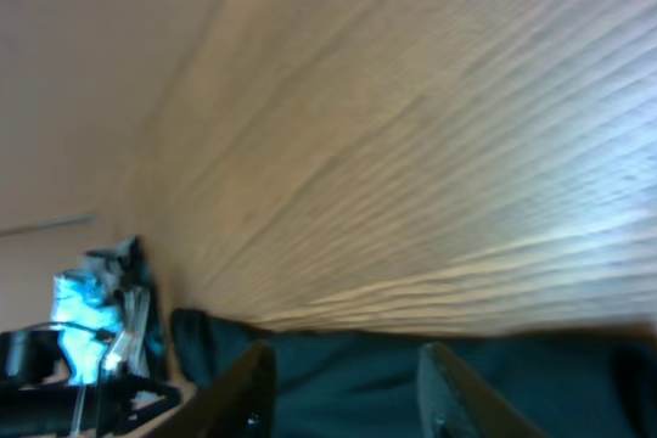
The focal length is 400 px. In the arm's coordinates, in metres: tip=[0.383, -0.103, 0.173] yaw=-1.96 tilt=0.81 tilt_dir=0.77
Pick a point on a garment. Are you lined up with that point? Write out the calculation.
Garment: at (588, 383)
Where the gripper would land if lowered straight down: (568, 249)
Offset right in the image ≈ 0.017 m
Offset up in the image ≈ -0.073 m
Image right, in the arm's axes = (cos(yaw), sin(yaw)) = (cos(-1.96), sin(-1.96)) = (-0.379, -0.925)
Image up, in the arm's axes = (-sin(yaw), cos(yaw)) = (0.925, -0.379)
Move = offset right × image right + offset up × image up = 0.017 × (-0.379, -0.925) + (-0.073) × (0.925, -0.379) = (-0.074, 0.012) m
Target = tip + move = (0.383, -0.103) + (-0.074, 0.012) = (0.309, -0.091) m
Length of the move = √((-0.074)² + 0.012²) = 0.075 m
Lined up (within 0.02 m)? 0.075 ≥ 0.02, so no
